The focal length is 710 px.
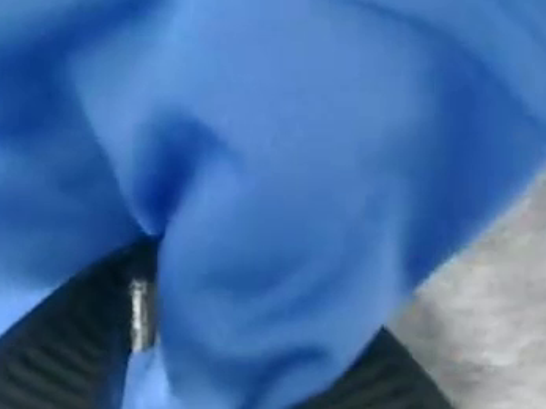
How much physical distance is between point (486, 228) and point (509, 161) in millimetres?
12

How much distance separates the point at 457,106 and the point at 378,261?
0.025 meters

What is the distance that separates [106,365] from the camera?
0.321ft

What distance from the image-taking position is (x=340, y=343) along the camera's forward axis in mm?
102

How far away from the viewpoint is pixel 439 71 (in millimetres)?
93

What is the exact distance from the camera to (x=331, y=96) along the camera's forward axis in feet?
0.309

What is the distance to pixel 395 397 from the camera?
0.096m

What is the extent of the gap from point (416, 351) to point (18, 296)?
67 mm

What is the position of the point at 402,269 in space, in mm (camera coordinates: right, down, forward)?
(19, 10, 107)

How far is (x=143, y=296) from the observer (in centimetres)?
11.4

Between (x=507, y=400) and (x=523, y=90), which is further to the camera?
(x=507, y=400)

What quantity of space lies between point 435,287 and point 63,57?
66 mm

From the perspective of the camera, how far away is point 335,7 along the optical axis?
0.293ft

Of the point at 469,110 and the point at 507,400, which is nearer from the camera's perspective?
the point at 469,110

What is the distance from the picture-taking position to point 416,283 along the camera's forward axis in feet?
0.358

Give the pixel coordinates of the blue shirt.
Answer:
(202,51)

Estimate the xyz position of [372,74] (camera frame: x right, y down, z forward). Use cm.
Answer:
(1.3, -1.7, 9.3)
